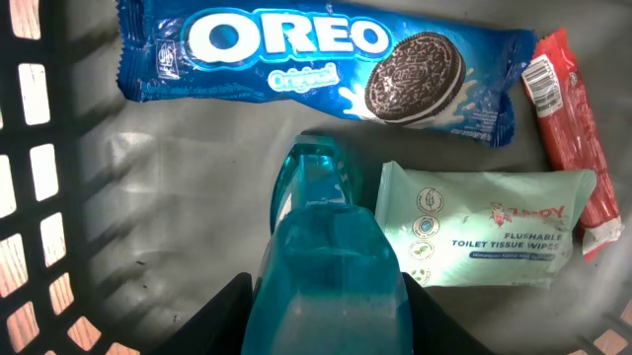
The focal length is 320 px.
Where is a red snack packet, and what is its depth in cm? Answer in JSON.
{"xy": [551, 77], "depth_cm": 17.5}
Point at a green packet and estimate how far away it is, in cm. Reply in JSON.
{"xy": [477, 226], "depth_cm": 17.4}
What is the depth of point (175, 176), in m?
0.180
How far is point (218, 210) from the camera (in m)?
0.188
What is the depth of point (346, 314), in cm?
6.6
